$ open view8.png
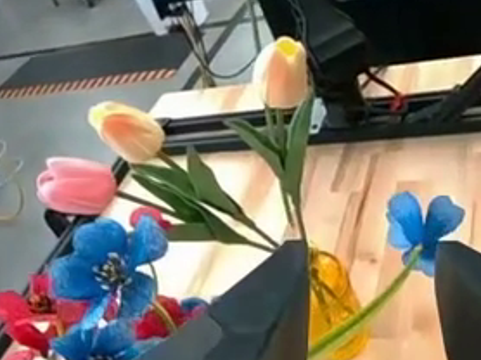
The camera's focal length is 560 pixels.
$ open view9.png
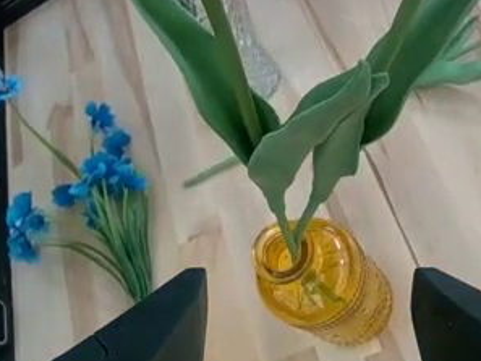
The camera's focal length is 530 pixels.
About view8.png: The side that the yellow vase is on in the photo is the right.
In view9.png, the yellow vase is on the right.
